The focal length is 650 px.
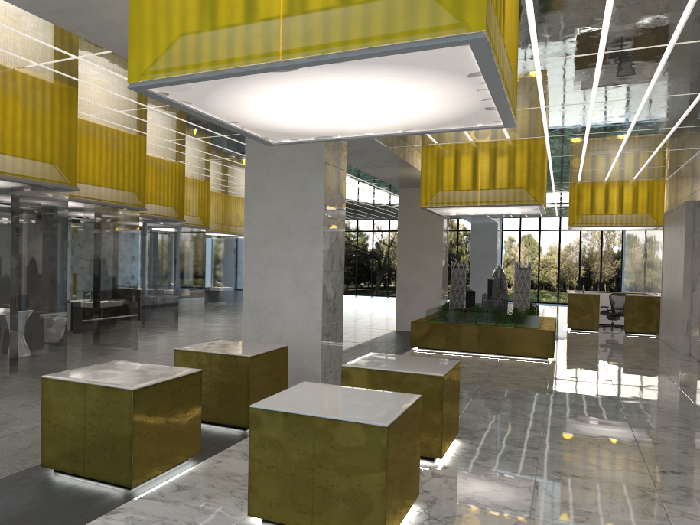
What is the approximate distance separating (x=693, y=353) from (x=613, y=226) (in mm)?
8117

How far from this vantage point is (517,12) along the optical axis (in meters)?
8.06

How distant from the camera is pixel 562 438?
1069 centimetres

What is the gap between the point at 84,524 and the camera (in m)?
5.70

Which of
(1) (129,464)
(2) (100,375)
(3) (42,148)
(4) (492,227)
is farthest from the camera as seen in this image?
(4) (492,227)

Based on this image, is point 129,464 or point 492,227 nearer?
point 129,464

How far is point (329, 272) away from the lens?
500 inches

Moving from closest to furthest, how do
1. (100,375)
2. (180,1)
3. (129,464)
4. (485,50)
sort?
(485,50), (180,1), (129,464), (100,375)

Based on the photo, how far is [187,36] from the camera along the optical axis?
568cm

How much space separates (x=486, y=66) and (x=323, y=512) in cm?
403

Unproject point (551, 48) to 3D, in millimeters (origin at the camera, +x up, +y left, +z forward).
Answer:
(3299, -3001, 11317)

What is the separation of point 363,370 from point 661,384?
392 inches

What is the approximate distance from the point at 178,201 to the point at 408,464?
17056mm

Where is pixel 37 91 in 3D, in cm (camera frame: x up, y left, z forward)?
(317, 559, 1102)

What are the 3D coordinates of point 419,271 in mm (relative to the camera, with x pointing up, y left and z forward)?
(-333, -2452, 25804)

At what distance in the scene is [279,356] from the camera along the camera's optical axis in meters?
10.5

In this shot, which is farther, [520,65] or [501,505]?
[520,65]

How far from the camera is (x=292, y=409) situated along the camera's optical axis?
6.09 meters

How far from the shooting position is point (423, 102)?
7.03m

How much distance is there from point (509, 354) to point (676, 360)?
15.8 ft

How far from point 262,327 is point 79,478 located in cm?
607

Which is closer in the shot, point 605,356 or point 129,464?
point 129,464

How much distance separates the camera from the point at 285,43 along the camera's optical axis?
543cm
